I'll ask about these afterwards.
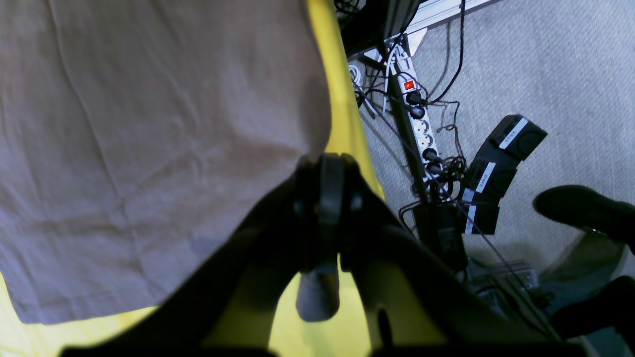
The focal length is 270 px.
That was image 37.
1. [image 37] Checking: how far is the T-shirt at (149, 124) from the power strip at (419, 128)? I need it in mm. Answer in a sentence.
The direct distance between the T-shirt at (149, 124) and the power strip at (419, 128) works out to 763 millimetres.
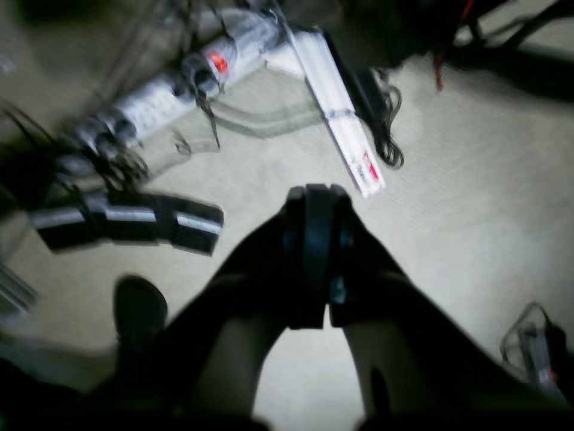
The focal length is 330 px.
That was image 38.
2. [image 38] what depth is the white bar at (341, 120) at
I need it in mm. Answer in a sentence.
The z-distance from the camera to the white bar at (341, 120) is 759 millimetres.
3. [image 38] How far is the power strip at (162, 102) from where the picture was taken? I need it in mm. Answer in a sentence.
The power strip at (162, 102) sits 643 millimetres from the camera.
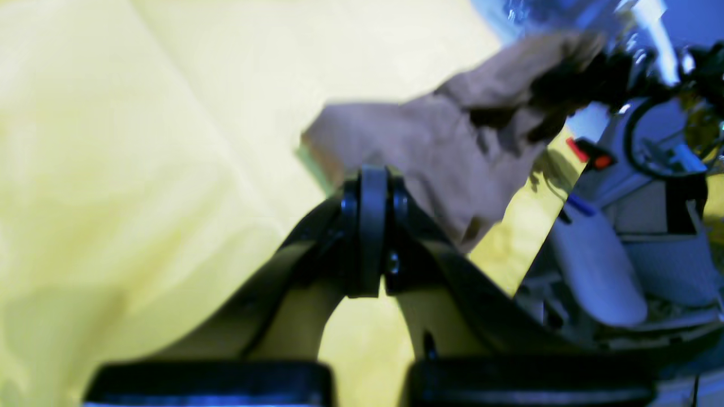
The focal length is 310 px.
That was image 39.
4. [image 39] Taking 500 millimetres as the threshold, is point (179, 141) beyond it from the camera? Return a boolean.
False
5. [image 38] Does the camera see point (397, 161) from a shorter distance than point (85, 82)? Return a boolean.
False
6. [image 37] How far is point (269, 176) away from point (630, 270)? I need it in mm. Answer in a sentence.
distance from point (269, 176) to point (630, 270) is roughly 1340 millimetres
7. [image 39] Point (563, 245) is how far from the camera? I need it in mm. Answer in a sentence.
The camera is separated from point (563, 245) by 1176 millimetres.
